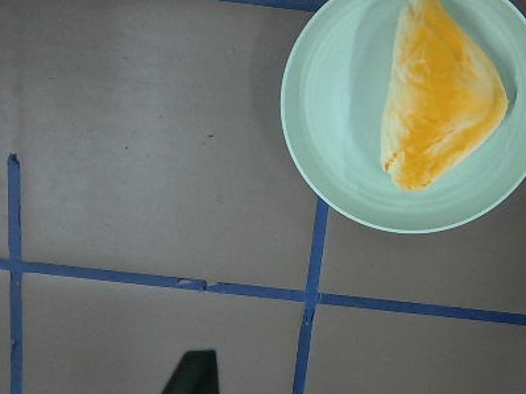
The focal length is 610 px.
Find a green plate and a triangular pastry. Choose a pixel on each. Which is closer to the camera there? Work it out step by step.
Green plate: pixel (324, 152), depth ~ 47.1 cm
Triangular pastry: pixel (439, 92), depth ~ 42.2 cm
Depths: 42.2 < 47.1
Closer: triangular pastry
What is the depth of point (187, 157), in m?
0.48
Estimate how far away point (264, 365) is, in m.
0.53
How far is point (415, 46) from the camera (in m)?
0.42
